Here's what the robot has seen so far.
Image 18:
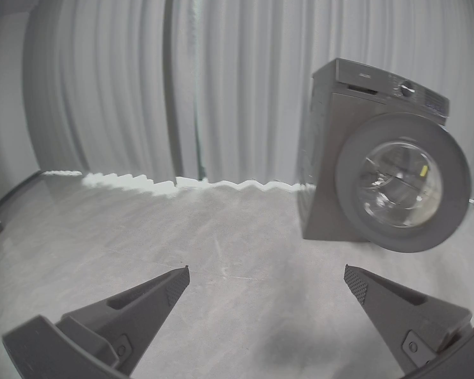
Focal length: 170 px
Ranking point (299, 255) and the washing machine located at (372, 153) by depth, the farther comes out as point (299, 255).
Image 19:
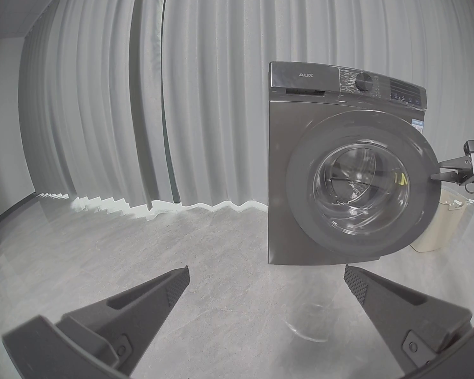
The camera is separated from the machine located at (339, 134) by 44.3 cm.
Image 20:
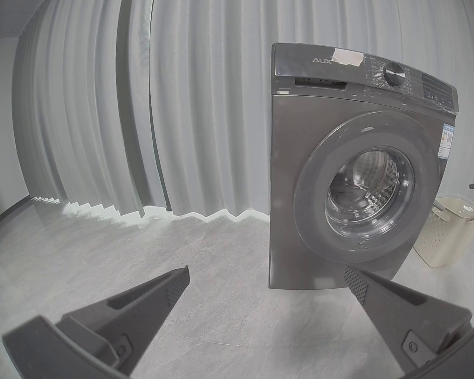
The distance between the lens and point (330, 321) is 44.9 cm.
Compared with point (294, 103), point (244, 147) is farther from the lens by 65.0 cm.
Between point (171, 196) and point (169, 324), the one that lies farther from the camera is point (171, 196).
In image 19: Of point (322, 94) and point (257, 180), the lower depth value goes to point (322, 94).
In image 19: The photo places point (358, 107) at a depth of 38.7 cm.
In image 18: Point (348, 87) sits 41.8 cm from the camera.
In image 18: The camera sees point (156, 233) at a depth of 91.1 cm.
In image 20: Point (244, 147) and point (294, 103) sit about 65.7 cm from each other.
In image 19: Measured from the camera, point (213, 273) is 74.6 cm away.
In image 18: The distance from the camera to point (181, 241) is 86.0 cm.
